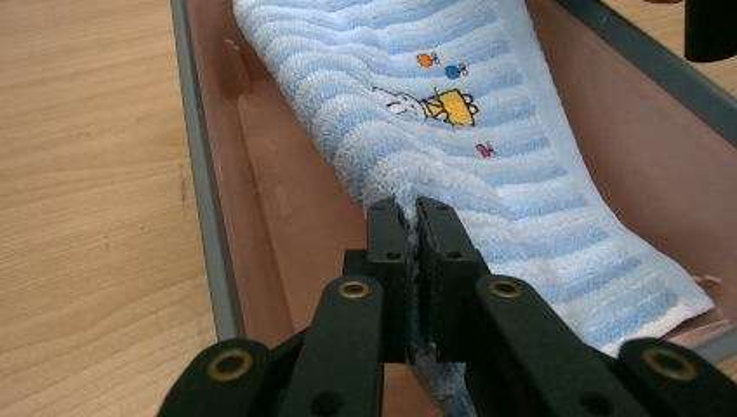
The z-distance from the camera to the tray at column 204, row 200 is 11 cm.
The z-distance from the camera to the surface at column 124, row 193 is 23 cm.
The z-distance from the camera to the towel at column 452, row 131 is 18 cm.
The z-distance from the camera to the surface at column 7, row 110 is 27 cm.
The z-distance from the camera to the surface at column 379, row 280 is 8 cm.
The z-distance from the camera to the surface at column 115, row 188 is 23 cm.
